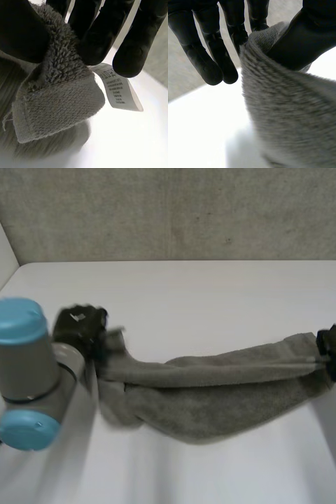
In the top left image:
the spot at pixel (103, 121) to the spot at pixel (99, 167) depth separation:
6 cm
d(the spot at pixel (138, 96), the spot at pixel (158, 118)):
6 cm
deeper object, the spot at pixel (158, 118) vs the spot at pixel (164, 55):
The spot at pixel (164, 55)
